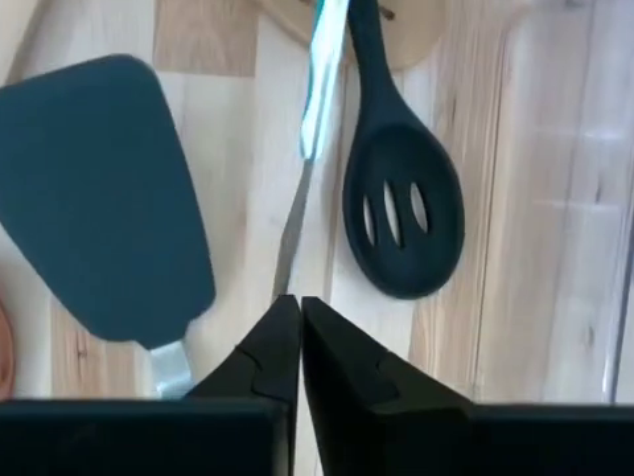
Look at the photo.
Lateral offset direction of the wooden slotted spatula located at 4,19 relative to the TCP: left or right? Pretty sure it's left.
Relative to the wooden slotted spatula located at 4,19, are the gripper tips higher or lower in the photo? In the photo, the gripper tips appear lower than the wooden slotted spatula located at 4,19.
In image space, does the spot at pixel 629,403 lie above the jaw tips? No.
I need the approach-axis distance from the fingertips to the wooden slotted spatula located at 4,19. Still 10.8 cm.
